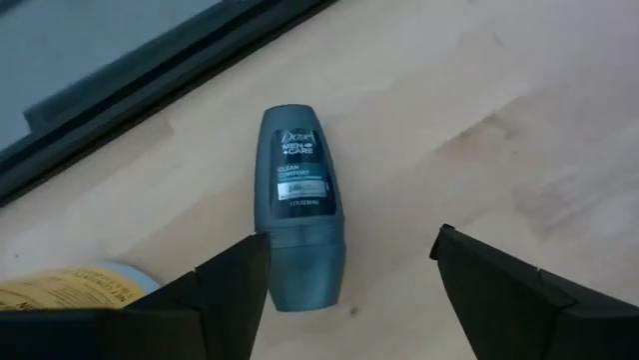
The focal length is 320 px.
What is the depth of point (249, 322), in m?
0.084
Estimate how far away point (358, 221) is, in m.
0.190
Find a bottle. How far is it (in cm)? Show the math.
Location: (298, 210)
Endpoints: (292, 105), (304, 310)
Apparent size = √((304 − 292)² + (310 − 105)²) = 205 px
True size ≈ 10.0 cm
Distance = focal length × true size / apparent size = 320 × 10.0 / 205 = 15.6 cm
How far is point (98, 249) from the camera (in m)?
0.198
